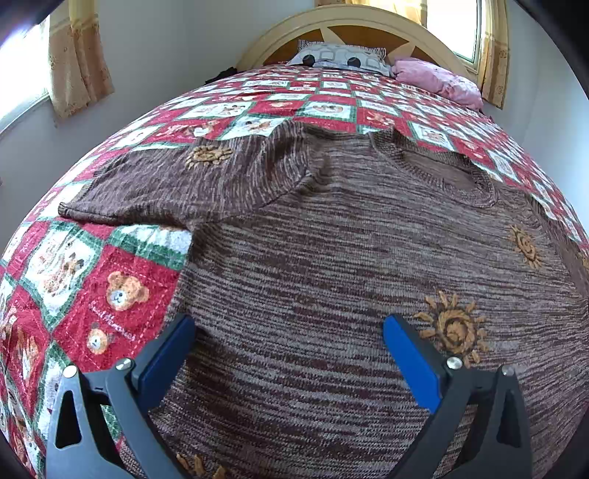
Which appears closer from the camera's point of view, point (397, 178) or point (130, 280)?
point (130, 280)

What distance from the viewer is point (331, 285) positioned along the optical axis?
4.77 inches

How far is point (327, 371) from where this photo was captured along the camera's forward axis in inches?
3.58

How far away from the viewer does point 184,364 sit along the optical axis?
9.1 centimetres

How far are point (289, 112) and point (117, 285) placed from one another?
1.086 feet

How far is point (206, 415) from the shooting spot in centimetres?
7.6

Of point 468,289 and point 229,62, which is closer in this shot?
point 468,289

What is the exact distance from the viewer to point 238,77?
69.9 centimetres

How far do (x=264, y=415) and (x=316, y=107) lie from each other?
1.318 feet

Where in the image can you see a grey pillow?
(342,57)

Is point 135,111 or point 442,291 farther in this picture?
point 135,111

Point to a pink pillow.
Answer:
(438, 79)

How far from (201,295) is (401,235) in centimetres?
13.6

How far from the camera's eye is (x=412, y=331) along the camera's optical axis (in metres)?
0.083

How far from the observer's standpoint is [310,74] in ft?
2.397

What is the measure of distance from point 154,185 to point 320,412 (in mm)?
230

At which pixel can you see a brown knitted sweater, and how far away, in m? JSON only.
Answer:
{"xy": [331, 265], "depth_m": 0.129}

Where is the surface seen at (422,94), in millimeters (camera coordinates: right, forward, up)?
(574, 658, 669)

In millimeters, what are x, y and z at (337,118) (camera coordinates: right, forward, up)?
(76, 296, 202)

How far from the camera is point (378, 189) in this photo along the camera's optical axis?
0.179 meters
